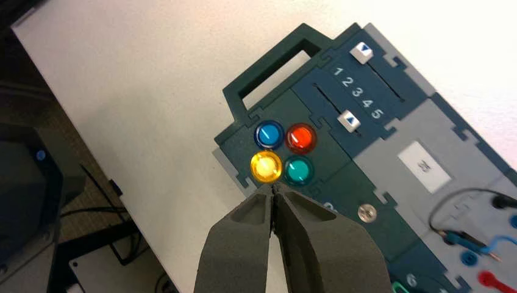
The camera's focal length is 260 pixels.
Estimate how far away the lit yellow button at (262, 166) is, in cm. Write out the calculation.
Actual size: about 3.4 cm
Endpoints: (250, 166), (282, 166)
Size in the image = 282 - 250 = 32 px
Depth = focal length * actual size / size in the image = 260 * 3.4 / 32 = 27.6 cm
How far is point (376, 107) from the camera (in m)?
0.268
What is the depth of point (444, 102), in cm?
26.1
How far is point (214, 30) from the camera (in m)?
0.390
